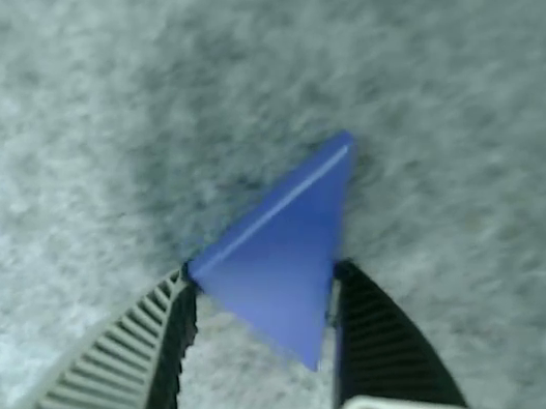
dist the triangle at (285,227) to the spot at pixel (114,381) (millimetres) = 46
the triangle at (285,227) camera depth (millimetres) = 103
the spot at pixel (423,370) depth estimate (millimetres) = 89
